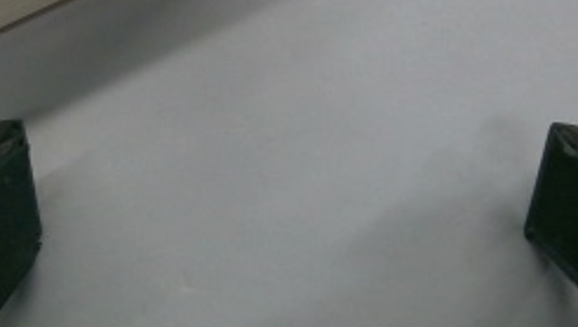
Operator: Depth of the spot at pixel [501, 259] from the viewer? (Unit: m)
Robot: approx. 0.099 metres
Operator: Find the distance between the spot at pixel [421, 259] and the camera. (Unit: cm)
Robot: approx. 9.7 centimetres
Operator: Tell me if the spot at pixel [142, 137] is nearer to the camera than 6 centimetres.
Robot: no
